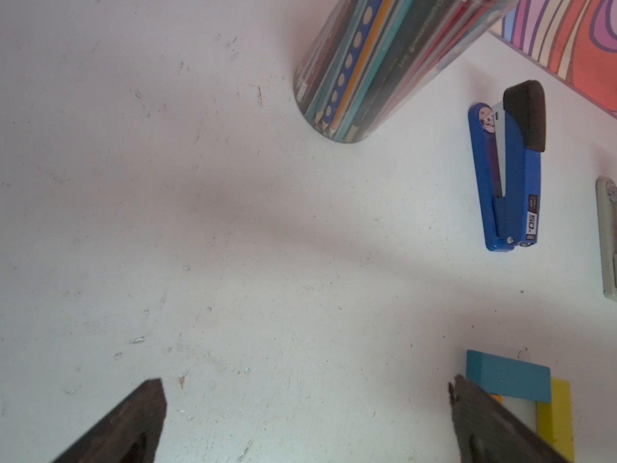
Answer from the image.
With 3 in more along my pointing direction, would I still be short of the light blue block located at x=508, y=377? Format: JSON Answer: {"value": true}
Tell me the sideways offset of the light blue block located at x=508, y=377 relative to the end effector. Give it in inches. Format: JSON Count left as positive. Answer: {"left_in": -6.8}
